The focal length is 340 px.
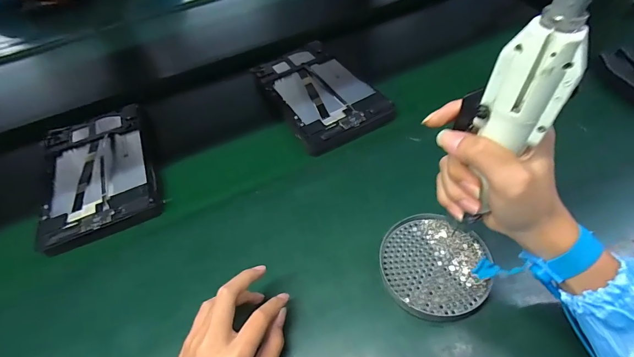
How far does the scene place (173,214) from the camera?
0.46m

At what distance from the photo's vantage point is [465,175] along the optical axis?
24.9cm

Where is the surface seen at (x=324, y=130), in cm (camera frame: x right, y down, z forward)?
(1.1, -7.2, 50.8)

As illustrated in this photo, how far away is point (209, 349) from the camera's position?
280 mm

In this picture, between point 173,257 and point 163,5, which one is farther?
point 163,5

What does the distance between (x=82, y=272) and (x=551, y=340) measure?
19.95 inches

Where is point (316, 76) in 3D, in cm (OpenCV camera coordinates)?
(-0.1, -18.0, 59.7)

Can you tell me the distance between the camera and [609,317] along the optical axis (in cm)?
24.7

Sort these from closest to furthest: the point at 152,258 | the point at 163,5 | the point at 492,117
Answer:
the point at 492,117
the point at 152,258
the point at 163,5

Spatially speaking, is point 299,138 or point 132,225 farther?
point 299,138

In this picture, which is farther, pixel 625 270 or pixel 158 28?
pixel 158 28

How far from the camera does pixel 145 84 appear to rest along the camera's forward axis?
4.257 ft

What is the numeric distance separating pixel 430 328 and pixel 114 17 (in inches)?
50.85

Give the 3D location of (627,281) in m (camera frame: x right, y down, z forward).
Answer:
(0.220, 0.073, 0.239)

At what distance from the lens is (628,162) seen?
435mm

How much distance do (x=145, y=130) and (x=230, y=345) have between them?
419 millimetres

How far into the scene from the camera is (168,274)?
15.38 inches

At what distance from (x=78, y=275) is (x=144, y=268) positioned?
7.8cm

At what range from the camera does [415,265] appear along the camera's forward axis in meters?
0.37

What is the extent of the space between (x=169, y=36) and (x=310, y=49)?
84.5 centimetres

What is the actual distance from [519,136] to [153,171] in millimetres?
470

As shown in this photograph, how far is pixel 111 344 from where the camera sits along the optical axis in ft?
1.17

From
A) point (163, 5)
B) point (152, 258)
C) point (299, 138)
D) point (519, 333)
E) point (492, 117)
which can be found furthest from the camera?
point (163, 5)
